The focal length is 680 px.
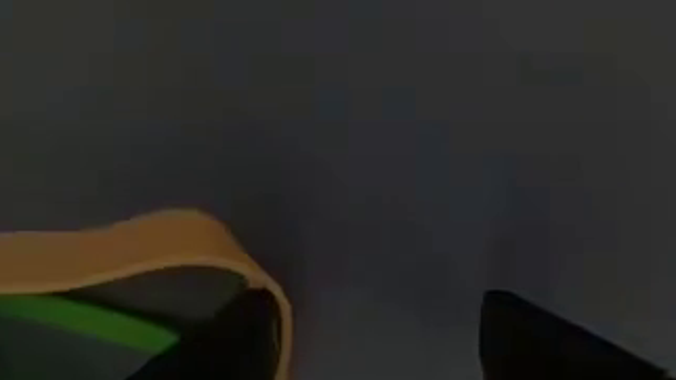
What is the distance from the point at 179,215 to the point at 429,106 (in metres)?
0.05

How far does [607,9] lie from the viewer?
0.11m

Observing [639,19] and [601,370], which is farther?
[639,19]

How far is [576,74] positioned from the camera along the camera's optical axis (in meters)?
0.11

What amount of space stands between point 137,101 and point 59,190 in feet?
0.07

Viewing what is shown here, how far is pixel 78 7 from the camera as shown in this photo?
11.1 centimetres

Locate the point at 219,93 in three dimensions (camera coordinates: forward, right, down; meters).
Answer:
(0.113, -0.020, -0.016)

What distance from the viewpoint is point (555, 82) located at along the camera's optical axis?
110 mm

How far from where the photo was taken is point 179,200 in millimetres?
118

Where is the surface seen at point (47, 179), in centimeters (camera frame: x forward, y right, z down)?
(11.8, -5.1, -0.2)

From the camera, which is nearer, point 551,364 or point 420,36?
point 551,364

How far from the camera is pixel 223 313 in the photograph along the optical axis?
93mm

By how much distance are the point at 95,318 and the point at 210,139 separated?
3.8cm

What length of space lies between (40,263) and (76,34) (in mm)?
40

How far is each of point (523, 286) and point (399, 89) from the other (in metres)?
0.04

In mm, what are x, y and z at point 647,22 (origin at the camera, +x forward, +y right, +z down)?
(107, 48, -26)

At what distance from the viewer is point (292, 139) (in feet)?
0.38

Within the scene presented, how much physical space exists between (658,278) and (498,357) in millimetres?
38

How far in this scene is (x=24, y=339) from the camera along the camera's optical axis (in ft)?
0.40

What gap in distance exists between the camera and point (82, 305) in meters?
0.12
